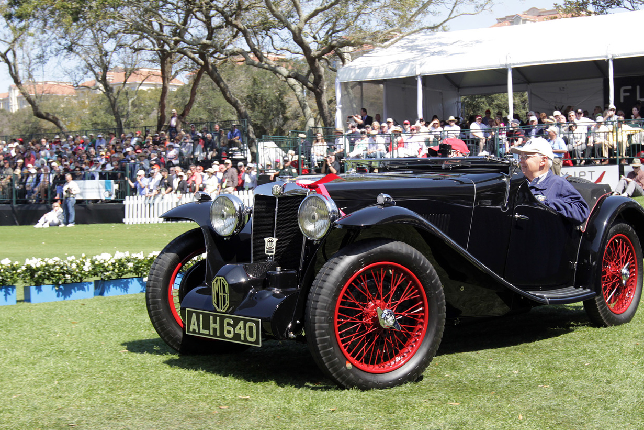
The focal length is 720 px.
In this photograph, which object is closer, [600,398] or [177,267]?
[600,398]

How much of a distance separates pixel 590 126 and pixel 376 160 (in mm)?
11450

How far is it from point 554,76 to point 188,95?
40.8 m

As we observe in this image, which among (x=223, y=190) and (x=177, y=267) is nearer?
(x=177, y=267)

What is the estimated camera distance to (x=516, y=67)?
2178cm

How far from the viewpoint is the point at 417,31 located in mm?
26711

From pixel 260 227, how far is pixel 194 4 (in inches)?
938

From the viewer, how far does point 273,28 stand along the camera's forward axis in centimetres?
2762

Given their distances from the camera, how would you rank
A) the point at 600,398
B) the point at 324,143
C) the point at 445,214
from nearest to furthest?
the point at 600,398 → the point at 445,214 → the point at 324,143

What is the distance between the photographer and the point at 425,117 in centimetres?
2365

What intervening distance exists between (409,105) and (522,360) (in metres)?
20.3

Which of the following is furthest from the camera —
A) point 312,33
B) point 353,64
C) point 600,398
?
point 312,33

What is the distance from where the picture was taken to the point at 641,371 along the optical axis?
4292mm

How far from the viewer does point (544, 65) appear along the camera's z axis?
2140 centimetres

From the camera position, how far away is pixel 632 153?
51.1ft

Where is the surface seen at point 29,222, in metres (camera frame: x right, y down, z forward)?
(-9.47, 0.25, 23.78)

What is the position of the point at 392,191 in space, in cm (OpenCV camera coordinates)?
(46, -15, 467)

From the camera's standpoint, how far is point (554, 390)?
4.01 m

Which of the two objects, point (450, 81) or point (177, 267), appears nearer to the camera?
point (177, 267)

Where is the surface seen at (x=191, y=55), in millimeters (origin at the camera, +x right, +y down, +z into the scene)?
(-5446, -6682, 30378)

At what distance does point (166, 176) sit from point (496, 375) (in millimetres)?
18393

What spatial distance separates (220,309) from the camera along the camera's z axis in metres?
4.48

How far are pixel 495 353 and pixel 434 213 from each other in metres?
1.12
